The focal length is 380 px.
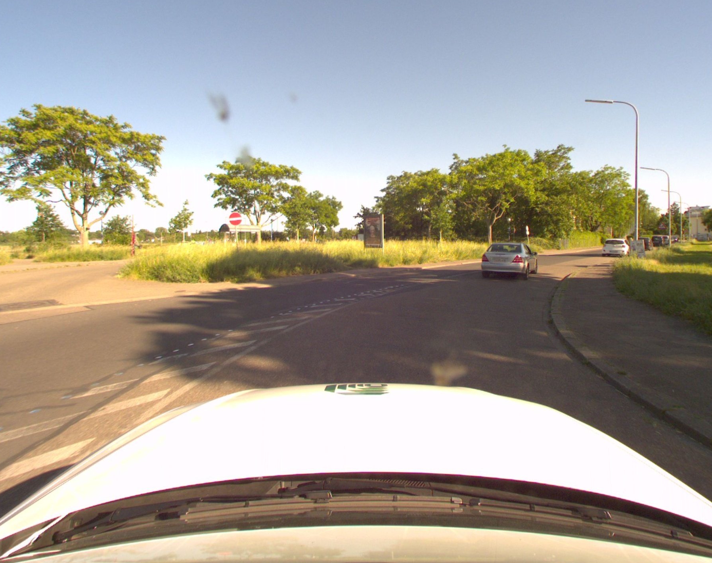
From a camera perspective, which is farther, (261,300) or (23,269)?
(23,269)

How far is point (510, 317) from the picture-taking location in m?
8.04

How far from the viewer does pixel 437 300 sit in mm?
9854

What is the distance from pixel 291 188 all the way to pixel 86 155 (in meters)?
22.5

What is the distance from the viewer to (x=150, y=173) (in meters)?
32.3

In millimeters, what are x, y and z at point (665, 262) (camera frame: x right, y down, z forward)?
(15035, -989, 18937)

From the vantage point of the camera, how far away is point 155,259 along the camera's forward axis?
17.8 m

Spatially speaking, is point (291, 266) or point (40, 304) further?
point (291, 266)

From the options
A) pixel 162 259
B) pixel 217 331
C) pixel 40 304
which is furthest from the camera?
pixel 162 259

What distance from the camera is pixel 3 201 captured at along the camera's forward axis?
25.8m

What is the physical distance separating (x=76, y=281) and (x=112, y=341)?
43.0ft

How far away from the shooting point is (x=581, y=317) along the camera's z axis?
24.4 feet

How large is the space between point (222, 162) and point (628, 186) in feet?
206

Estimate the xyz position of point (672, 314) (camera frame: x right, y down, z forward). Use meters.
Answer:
(5.96, 0.58, 7.44)

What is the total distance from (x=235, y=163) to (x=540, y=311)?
144 feet

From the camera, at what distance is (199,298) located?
10.5 meters

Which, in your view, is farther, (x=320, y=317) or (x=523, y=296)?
(x=523, y=296)

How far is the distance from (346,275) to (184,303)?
8214 mm

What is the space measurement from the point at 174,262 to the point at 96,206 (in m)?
25.1

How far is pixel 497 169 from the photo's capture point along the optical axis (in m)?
41.2

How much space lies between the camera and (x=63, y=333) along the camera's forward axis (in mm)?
6410

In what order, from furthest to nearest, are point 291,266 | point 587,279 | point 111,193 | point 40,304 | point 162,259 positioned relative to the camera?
point 111,193
point 162,259
point 291,266
point 587,279
point 40,304

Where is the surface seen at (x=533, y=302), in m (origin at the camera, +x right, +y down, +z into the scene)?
(4.48, 0.50, 9.93)
